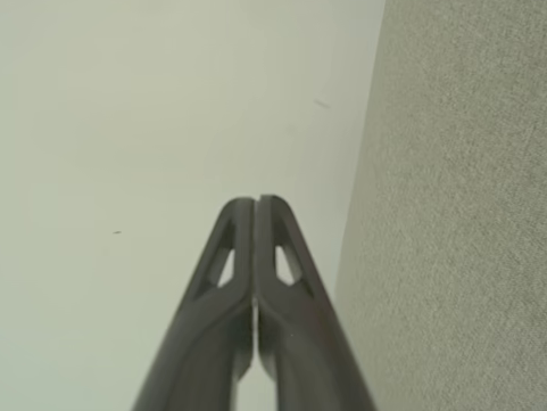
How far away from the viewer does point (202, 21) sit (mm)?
572 mm

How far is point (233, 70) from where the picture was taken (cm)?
60.1 cm

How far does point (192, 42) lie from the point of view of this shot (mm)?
580 mm

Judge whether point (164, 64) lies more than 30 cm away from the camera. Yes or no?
yes

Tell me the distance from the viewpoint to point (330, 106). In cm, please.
63.0 cm

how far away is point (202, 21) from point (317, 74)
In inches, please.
5.4 in

